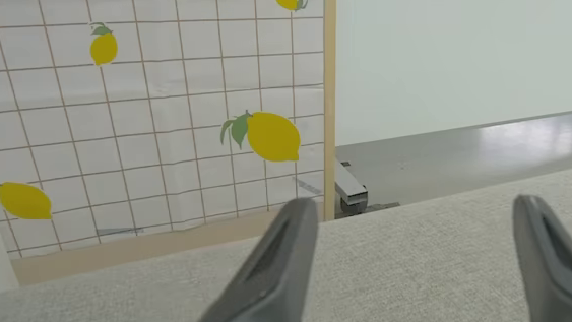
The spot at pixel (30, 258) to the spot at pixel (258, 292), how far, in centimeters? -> roughly 78.3 cm
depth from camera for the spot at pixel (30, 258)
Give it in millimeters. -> roughly 773 mm
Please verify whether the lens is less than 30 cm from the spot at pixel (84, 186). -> nope
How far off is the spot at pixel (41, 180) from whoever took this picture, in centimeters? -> roughly 72.9 cm
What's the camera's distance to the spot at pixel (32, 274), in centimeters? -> roughly 77.9 cm
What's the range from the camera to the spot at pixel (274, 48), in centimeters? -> roughly 72.9 cm
